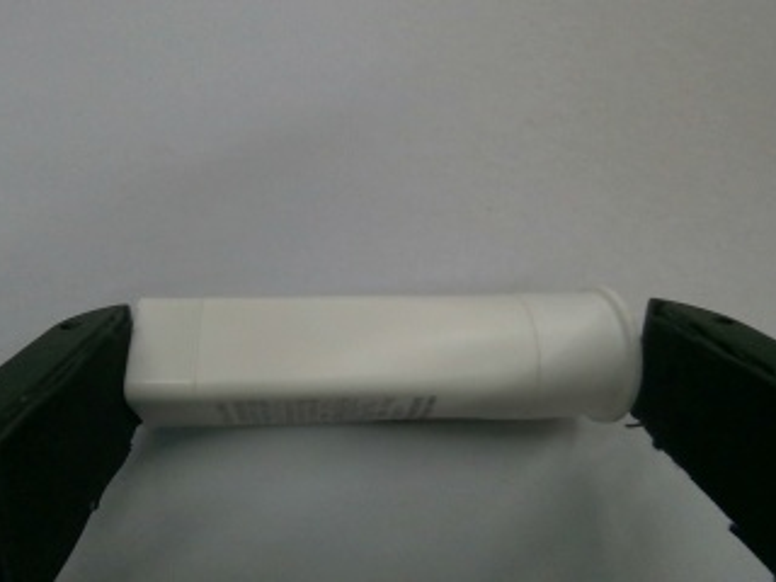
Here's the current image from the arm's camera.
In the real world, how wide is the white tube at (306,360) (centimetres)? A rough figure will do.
2 cm
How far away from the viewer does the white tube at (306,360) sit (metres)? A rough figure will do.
0.08 m
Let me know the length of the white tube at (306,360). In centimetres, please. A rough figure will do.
8 cm
